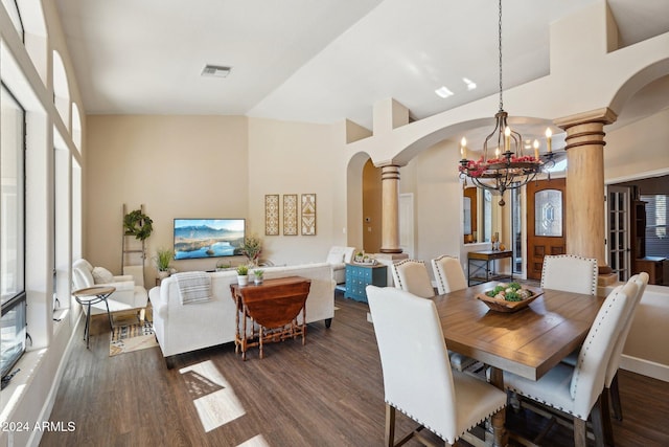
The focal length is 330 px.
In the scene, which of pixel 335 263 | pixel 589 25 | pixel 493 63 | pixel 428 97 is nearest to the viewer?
pixel 589 25

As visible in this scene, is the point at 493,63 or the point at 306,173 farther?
the point at 306,173

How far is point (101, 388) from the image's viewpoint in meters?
2.66

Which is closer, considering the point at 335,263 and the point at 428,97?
the point at 428,97

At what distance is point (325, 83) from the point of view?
554 cm

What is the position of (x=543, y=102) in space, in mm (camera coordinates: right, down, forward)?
(2201, -1280, 3451)

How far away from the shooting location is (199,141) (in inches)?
264

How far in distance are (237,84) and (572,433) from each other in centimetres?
569

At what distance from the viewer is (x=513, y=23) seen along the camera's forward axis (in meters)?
3.48

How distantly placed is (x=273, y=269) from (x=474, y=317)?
7.20 feet

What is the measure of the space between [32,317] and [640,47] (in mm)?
5195

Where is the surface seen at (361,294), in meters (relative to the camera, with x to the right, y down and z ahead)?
(0.45, 1.20, 5.52)

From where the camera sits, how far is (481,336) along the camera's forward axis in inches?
71.1

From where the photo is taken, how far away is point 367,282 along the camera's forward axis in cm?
539

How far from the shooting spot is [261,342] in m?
3.28

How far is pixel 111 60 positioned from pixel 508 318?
4984mm

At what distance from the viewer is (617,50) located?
297 cm

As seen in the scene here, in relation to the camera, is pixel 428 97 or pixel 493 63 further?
pixel 428 97

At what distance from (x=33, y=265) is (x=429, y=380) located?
8.75 feet

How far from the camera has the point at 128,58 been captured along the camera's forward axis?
13.0ft

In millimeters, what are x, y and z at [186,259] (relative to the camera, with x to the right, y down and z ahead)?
(-2937, 706, 6492)

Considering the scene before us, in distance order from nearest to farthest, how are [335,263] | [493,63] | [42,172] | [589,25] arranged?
[42,172], [589,25], [493,63], [335,263]

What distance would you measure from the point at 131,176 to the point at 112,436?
205 inches
